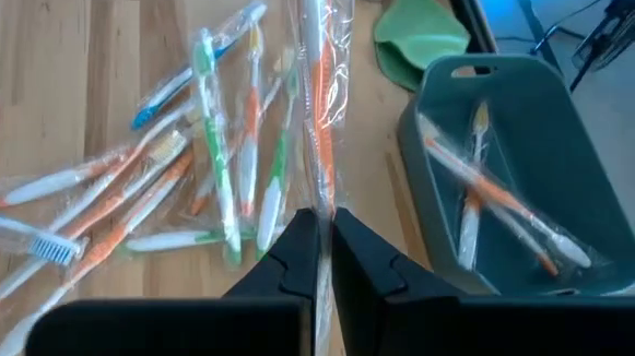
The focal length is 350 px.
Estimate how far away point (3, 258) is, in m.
0.247
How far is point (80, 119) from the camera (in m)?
0.294
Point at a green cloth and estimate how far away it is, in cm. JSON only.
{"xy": [422, 35], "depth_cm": 38.6}
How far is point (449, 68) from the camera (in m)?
0.308
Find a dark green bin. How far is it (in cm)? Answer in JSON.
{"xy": [543, 161], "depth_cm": 32.9}
